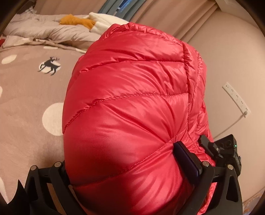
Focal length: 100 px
Query: Point (44, 98): how much farther than point (127, 114)? Answer in a sentence.
Result: Point (44, 98) sits 80mm further back.
Query: Taking depth into account, what's the distance between point (59, 41) and the shiny red quilted puffer jacket at (132, 103)? Answer in a sentence.
Result: I get 479mm.
Query: What's the depth of the shiny red quilted puffer jacket at (132, 103) in this frame? Answer in a sentence.
Result: The shiny red quilted puffer jacket at (132, 103) sits about 69mm away.
